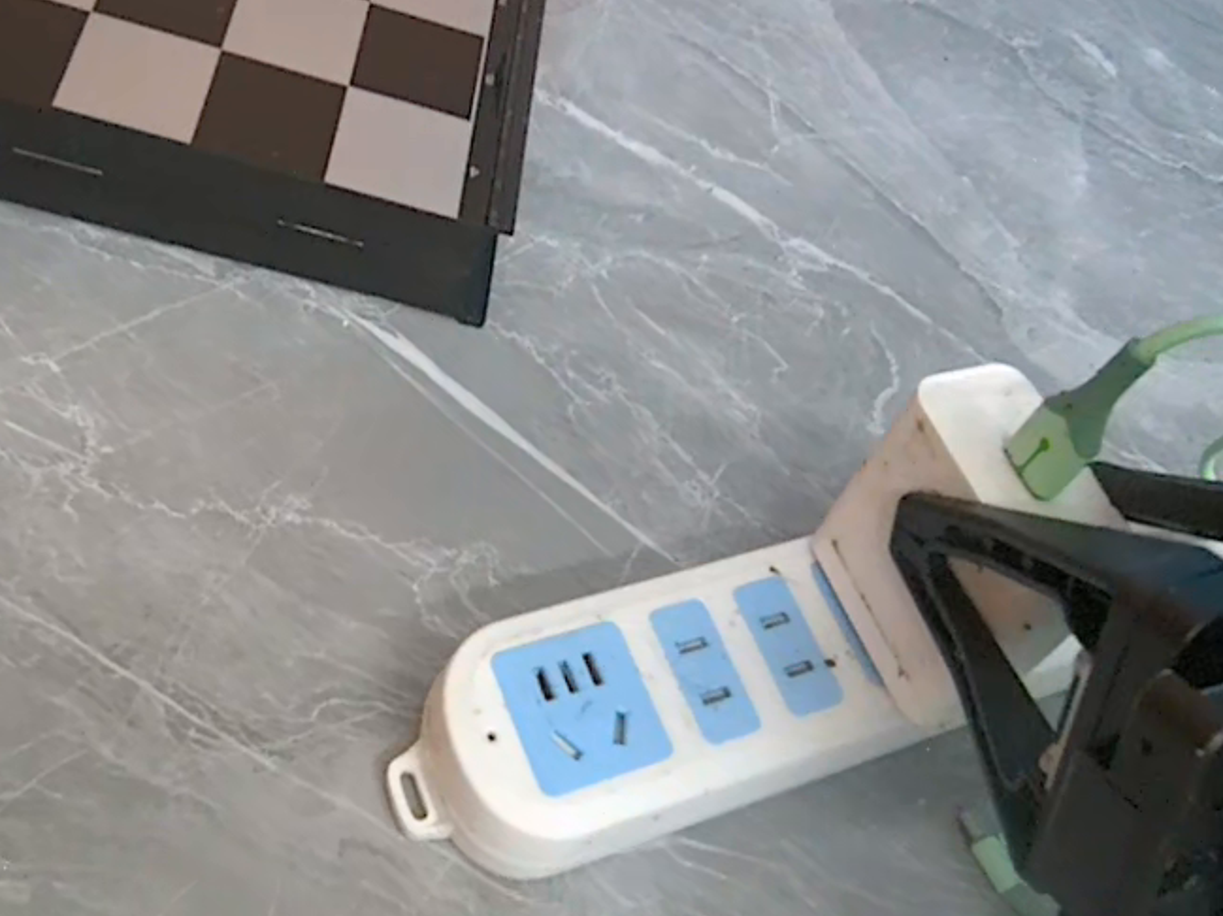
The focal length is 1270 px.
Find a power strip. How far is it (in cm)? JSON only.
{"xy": [673, 698], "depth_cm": 29.1}
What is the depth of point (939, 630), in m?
0.27
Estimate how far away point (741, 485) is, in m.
0.36
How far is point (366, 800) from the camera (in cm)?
29.4
